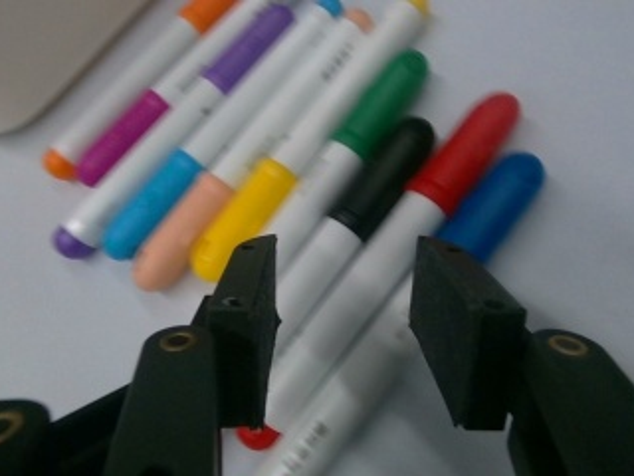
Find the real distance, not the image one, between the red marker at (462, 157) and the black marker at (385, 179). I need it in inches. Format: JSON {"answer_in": 1.0}
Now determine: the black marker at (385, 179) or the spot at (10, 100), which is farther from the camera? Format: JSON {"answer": "spot at (10, 100)"}
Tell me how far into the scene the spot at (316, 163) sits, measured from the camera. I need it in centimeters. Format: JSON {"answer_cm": 15.3}
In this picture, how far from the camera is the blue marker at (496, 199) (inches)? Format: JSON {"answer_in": 5.3}
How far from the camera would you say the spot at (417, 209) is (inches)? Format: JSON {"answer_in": 5.4}
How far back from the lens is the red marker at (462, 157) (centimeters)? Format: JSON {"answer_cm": 14.0}
